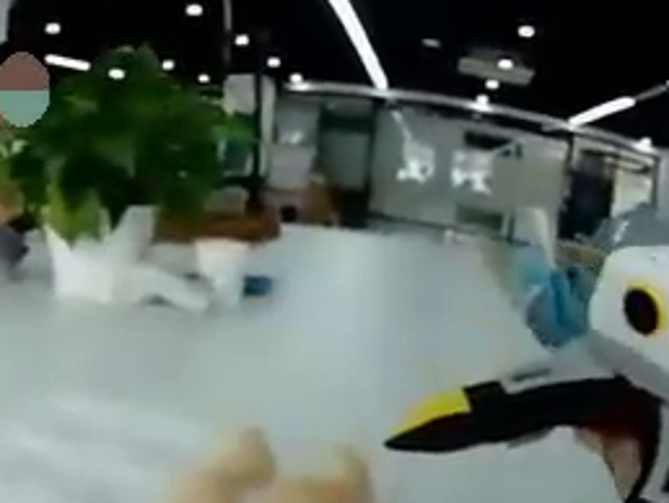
The camera is separated from the spot at pixel [423, 143] by six hundred four centimetres.
Behind the spot at pixel [335, 429], at a greater camera distance, sits the spot at pixel [146, 195], by twenty-four centimetres.
From the camera's viewpoint, the closer of the spot at pixel [289, 239] and the spot at pixel [530, 302] is the spot at pixel [530, 302].
The distance from the camera to the spot at pixel [198, 346] is fifty-six centimetres.
Seen from the camera, the spot at pixel [455, 136] lies at a depth of six hundred two centimetres.
The distance separating the spot at pixel [335, 429] and the spot at pixel [198, 346] is roughly twenty-one centimetres.
The segment joining the spot at pixel [423, 143] and the spot at pixel [146, 195] has a length of five hundred sixty-four centimetres.
The direct distance between the spot at pixel [455, 136] and the spot at pixel [530, 302] works out to five hundred twenty-two centimetres.
